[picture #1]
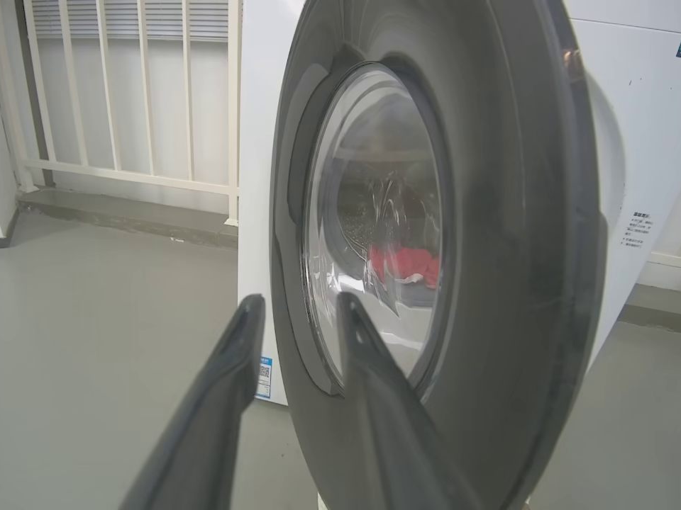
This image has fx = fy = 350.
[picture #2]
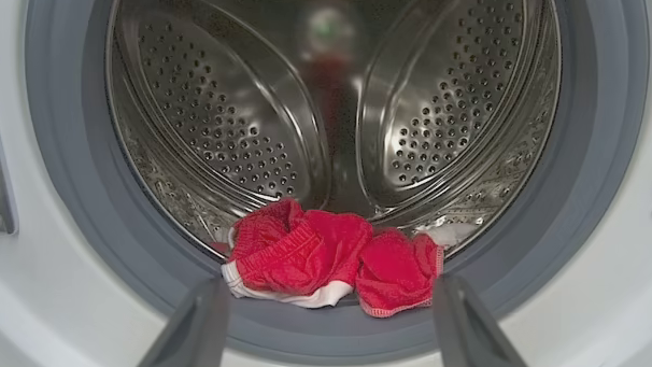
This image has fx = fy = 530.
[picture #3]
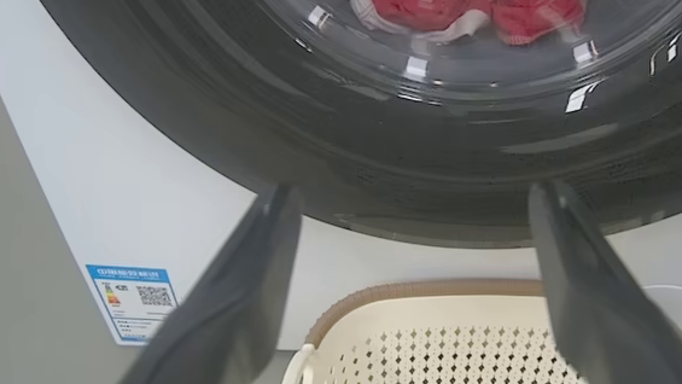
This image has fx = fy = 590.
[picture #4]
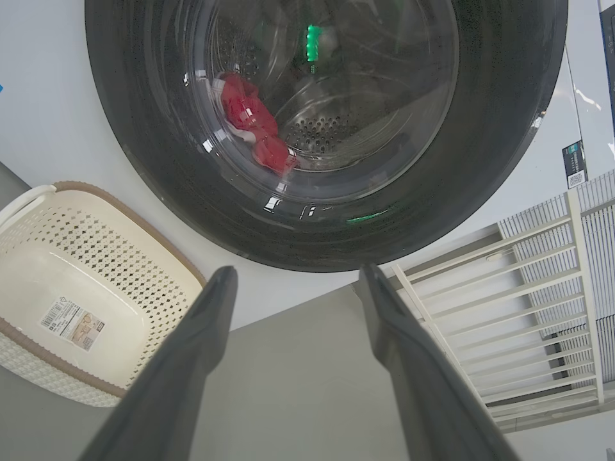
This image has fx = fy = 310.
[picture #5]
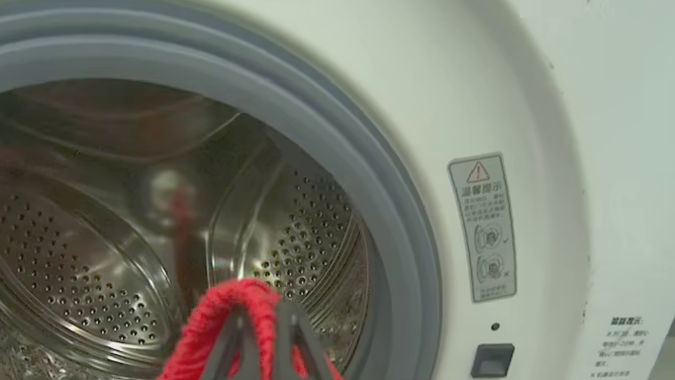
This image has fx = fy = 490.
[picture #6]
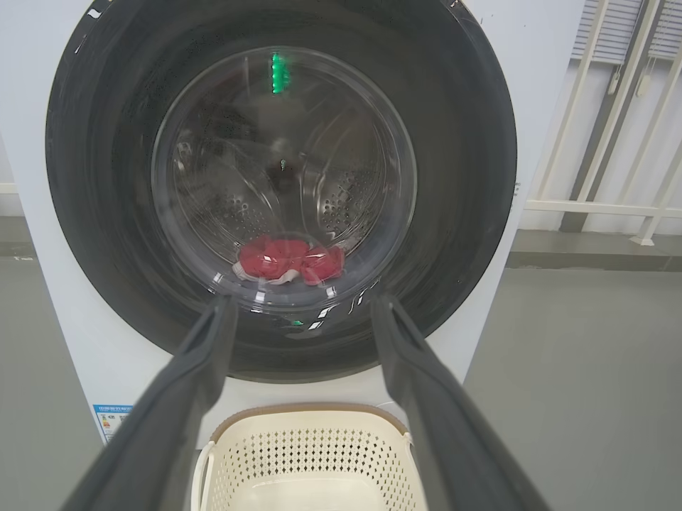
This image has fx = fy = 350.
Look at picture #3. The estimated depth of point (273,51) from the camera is 36 cm.
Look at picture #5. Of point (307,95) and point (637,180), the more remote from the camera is point (637,180).
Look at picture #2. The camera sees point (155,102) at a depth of 66 cm.
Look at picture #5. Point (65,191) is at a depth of 53 cm.
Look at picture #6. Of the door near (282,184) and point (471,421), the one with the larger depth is the door near (282,184).
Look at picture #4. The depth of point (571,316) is 172 cm.
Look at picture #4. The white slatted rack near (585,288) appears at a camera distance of 160 cm.
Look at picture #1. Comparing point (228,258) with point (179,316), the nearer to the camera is point (179,316).
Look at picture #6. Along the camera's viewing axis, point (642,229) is 166 cm out.
